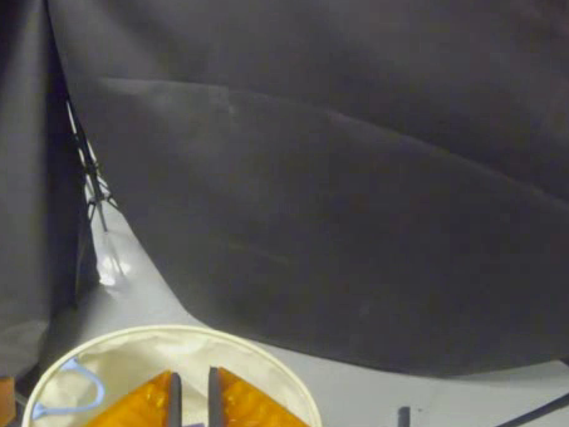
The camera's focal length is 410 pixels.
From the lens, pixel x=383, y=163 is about 550 mm away.
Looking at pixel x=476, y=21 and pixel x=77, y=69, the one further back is pixel x=77, y=69.
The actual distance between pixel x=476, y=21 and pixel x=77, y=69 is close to 621 mm.
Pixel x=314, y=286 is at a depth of 753 mm.
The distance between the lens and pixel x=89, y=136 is 673 mm.
